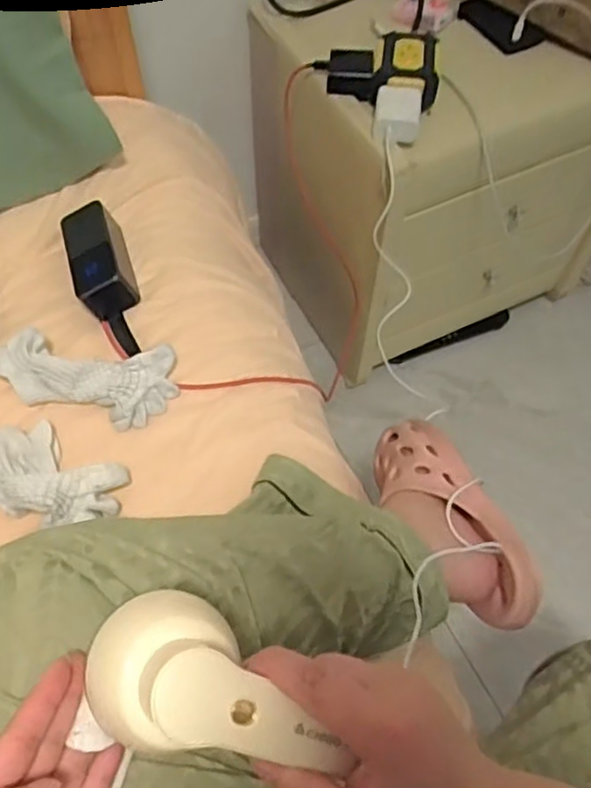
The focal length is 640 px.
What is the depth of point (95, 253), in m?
0.681
